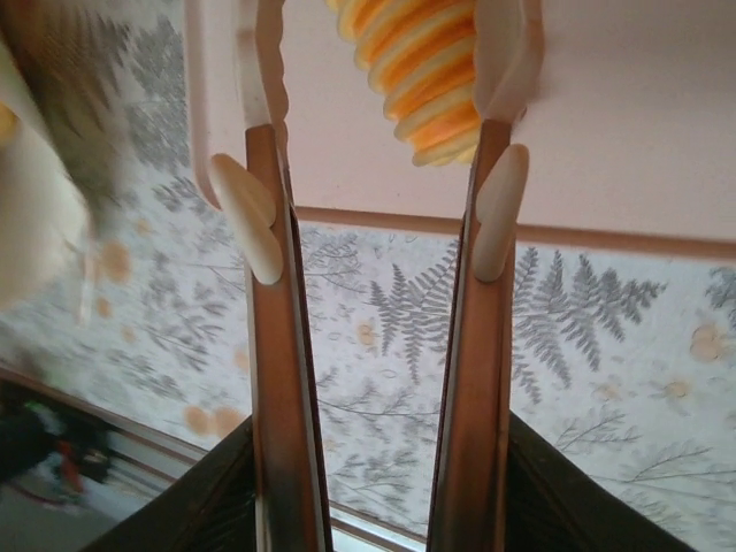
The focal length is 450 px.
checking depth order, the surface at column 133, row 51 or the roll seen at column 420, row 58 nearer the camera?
It looks like the roll seen at column 420, row 58 is nearer.

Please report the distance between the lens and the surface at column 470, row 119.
It's about 19.4 cm away.

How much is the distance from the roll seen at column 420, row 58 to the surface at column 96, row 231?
About 33.9 cm.

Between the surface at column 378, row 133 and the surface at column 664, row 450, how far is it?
Straight line: 22.5 cm.

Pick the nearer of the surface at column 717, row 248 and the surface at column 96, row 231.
the surface at column 717, row 248

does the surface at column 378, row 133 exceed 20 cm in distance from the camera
Yep

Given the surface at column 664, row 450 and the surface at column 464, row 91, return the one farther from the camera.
The surface at column 664, row 450 is the farther one.

